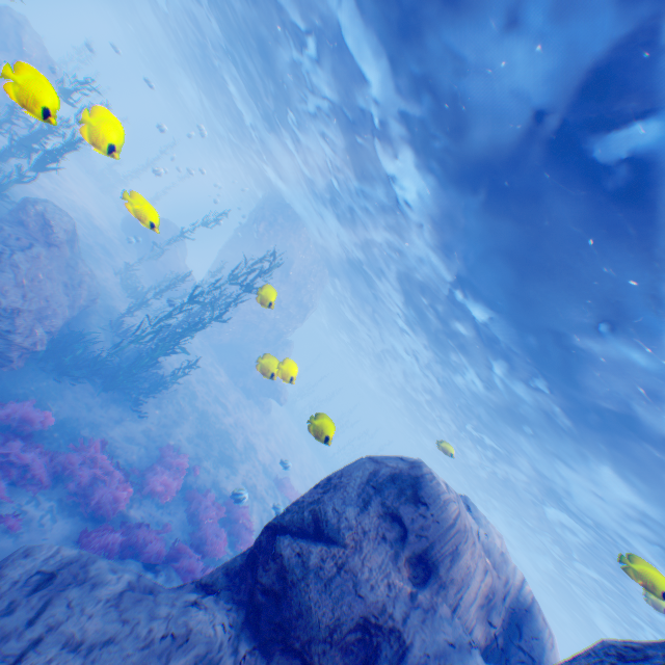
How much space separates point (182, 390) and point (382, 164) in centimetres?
1453

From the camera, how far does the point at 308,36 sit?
1195 centimetres

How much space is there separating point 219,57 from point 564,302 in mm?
24074

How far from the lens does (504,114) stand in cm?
762

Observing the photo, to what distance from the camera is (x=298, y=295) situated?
3116 cm

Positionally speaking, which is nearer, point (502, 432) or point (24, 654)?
point (24, 654)

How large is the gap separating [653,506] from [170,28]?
40808mm

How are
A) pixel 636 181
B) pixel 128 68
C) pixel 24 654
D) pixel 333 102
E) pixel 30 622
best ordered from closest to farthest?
pixel 24 654 < pixel 30 622 < pixel 636 181 < pixel 333 102 < pixel 128 68

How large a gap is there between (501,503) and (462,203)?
105ft

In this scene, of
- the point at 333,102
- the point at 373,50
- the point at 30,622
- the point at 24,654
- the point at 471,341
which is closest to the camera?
the point at 24,654

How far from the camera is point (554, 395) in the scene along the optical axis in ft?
42.6

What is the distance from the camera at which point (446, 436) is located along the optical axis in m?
34.0

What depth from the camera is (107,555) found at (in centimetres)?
807

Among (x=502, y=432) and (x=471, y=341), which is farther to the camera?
(x=502, y=432)

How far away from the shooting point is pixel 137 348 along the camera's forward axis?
15180mm

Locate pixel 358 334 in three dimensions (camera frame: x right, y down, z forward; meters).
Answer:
(3.11, 0.18, 39.03)

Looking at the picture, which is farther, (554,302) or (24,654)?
(554,302)

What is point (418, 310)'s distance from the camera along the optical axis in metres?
19.2

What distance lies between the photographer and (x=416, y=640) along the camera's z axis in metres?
4.82

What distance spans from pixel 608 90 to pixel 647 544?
17.8m

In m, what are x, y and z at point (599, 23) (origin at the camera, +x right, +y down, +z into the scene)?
(4.29, -4.97, 5.35)

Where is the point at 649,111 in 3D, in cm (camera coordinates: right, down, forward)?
(525, -365, 550)

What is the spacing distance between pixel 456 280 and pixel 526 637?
435 inches
